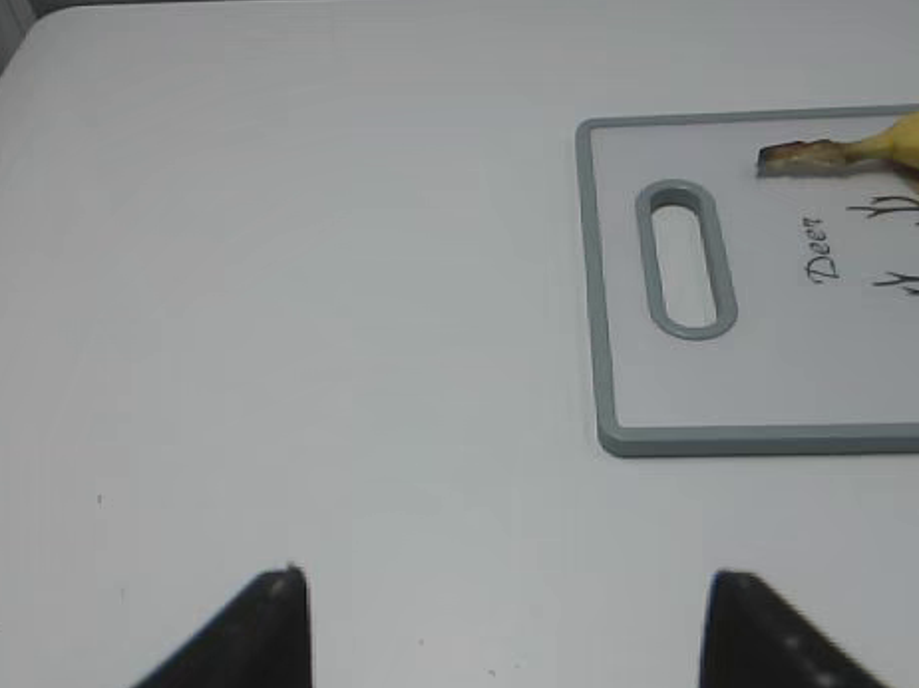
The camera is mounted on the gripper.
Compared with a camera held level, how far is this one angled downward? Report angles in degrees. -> 47°.
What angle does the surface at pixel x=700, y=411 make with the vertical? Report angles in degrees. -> 89°.
